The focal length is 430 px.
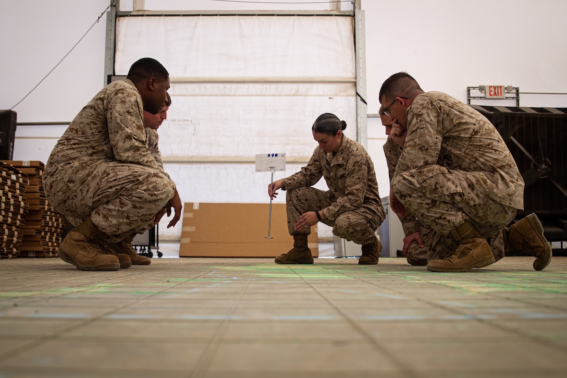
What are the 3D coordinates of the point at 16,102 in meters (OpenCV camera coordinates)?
(-4.01, -1.29, 6.38)

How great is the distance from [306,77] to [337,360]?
5974 millimetres

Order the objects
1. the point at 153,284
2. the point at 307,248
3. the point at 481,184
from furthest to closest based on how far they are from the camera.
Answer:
1. the point at 307,248
2. the point at 481,184
3. the point at 153,284

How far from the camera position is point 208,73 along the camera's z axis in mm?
6254

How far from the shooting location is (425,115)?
2111mm

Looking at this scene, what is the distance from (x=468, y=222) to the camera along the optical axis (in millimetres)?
2088

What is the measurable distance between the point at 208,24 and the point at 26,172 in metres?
3.29

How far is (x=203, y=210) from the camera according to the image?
6055mm

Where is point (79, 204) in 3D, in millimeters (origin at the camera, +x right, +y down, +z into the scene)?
(-1060, 81, 2213)

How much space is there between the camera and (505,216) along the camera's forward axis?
6.82 ft

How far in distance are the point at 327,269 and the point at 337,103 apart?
13.6ft

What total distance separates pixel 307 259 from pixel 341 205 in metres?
0.54

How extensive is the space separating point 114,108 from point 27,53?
5452 millimetres

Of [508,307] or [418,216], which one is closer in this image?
[508,307]

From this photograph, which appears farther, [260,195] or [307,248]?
[260,195]

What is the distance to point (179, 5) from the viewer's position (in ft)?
21.0

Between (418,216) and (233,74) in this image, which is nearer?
(418,216)

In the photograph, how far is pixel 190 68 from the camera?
6.25 m

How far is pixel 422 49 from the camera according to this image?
6.73 m

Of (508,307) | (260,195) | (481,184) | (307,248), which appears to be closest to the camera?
(508,307)

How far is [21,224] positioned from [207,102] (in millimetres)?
2883

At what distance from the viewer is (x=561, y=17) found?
699cm

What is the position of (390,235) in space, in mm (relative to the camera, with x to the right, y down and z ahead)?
(1293, 566, 5133)
